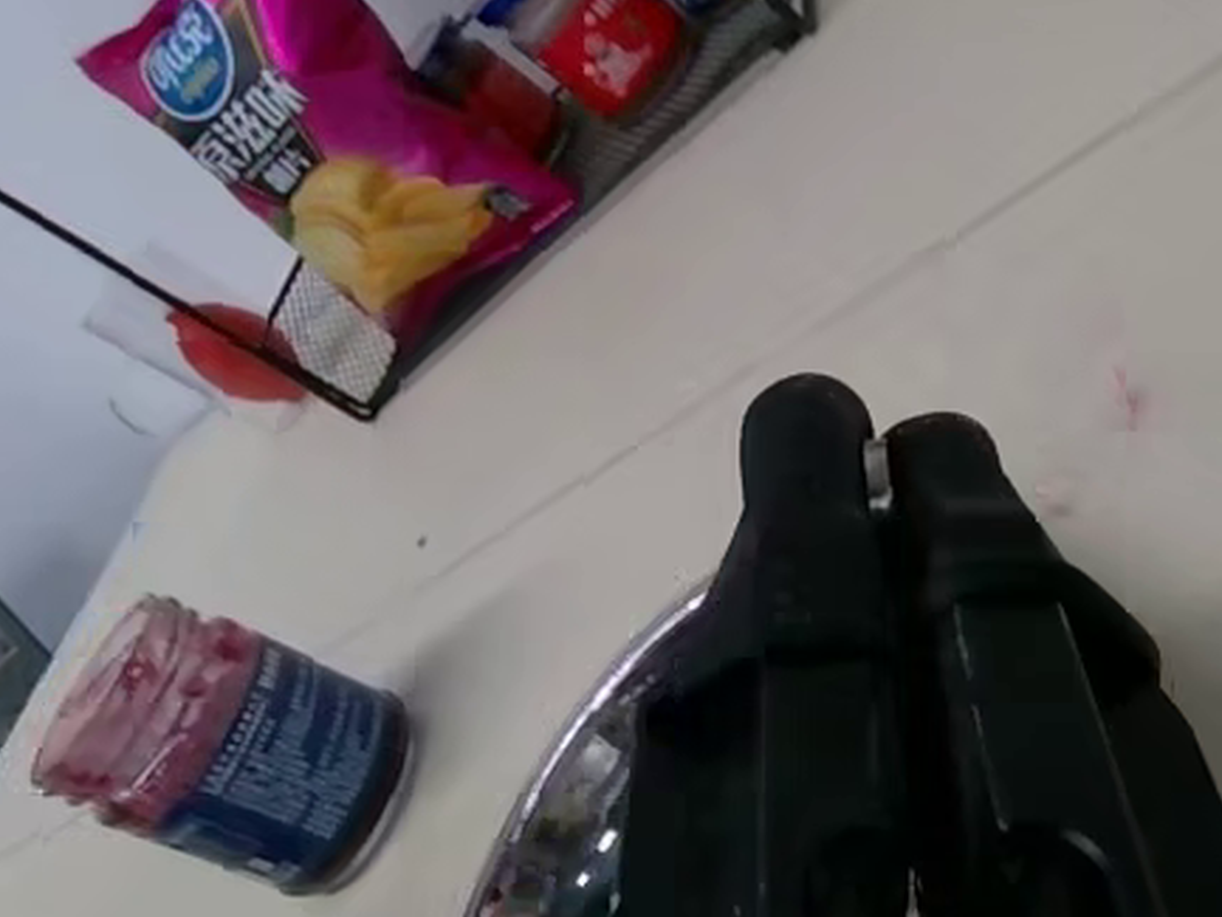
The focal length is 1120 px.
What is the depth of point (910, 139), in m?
0.301
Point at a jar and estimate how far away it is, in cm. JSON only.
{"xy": [215, 746], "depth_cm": 27.3}
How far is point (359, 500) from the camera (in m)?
0.482
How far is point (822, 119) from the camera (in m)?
0.350
